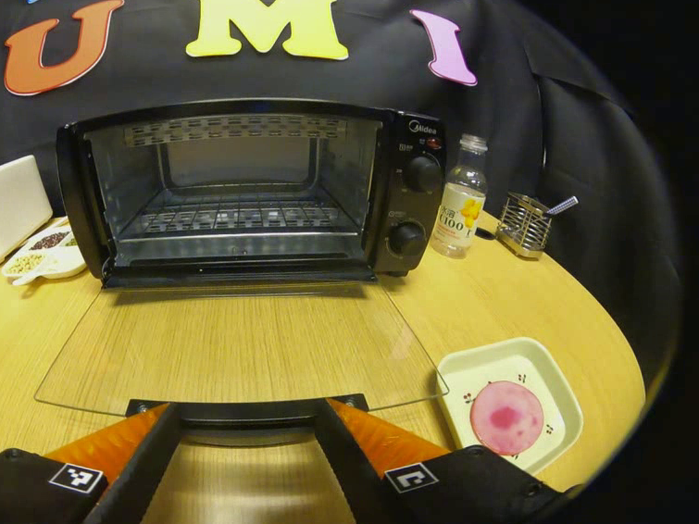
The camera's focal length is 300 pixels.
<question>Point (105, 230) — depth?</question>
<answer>The depth is 7.4 in.</answer>
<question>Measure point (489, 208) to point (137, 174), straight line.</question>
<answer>Best guess: 32.0 in.</answer>
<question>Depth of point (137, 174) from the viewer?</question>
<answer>That's 9.9 in.</answer>
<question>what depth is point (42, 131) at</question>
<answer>It's about 10.8 in away.</answer>
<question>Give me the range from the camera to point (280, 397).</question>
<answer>Depth: 6.4 in.</answer>
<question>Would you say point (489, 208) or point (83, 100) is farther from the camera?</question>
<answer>Point (489, 208) is the farther one.</answer>
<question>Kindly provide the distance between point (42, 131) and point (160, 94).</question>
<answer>That's roughly 10.2 in.</answer>
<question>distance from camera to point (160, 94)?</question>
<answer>About 14.8 in from the camera.</answer>
